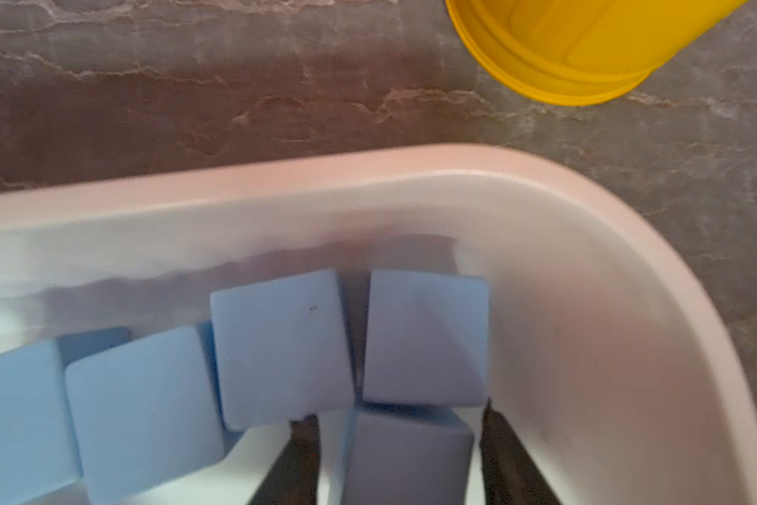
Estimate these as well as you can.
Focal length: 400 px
For a two-finger grasp, how wide is the small blue block @ (x=279, y=320)? Roughly is fine. Reply in plain English.
Answer: I'd say 30 mm.
